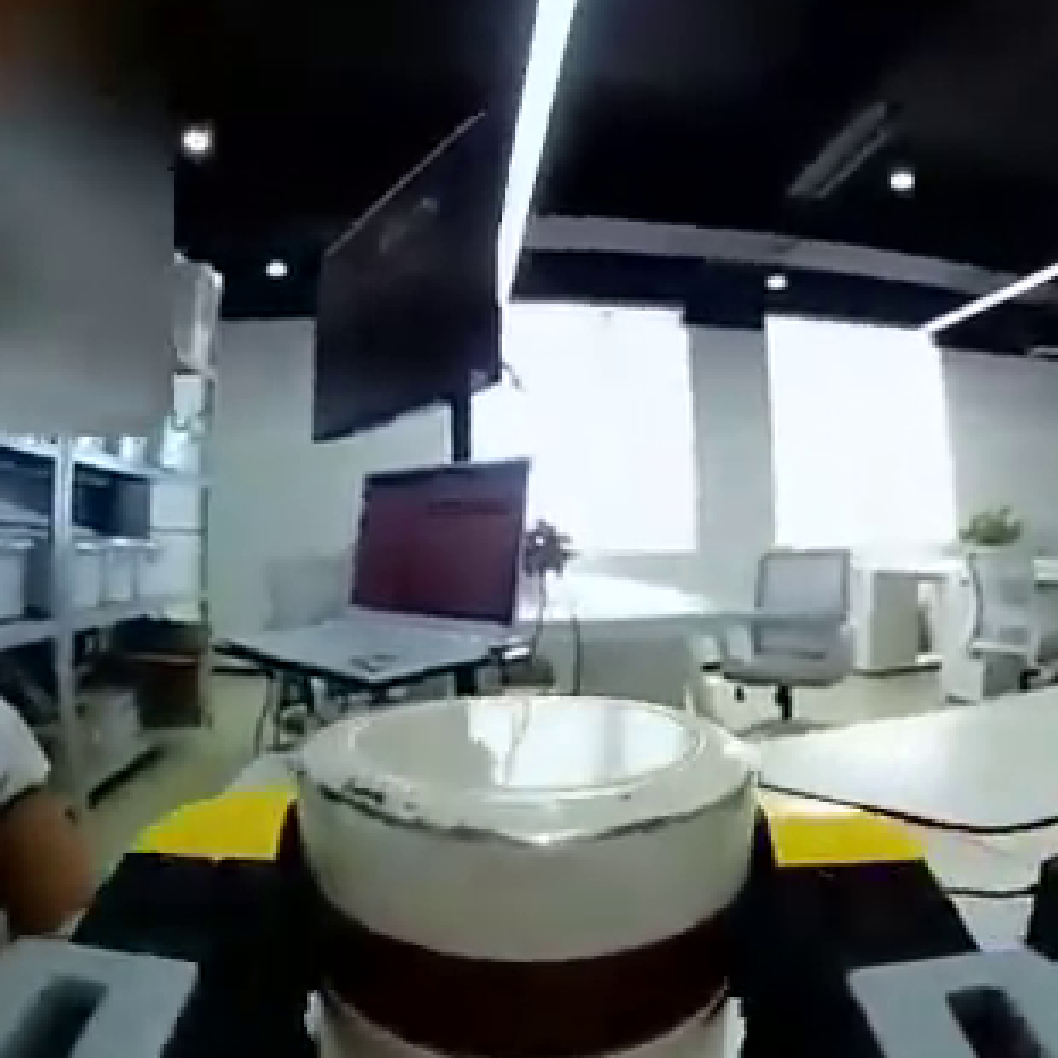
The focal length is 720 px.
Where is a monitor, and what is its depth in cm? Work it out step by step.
Pixel: (435, 530)
Edge pixels: (433, 615), (445, 466)
Apparent span = √((445 − 433)² + (615 − 466)²) = 149 px
Actual span ≈ 21.6 cm
Depth = focal length × actual span ÷ apparent span = 720 × 21.6 ÷ 149 = 104.4 cm
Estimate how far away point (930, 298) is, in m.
4.734
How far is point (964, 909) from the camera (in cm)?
32.5
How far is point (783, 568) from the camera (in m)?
3.030
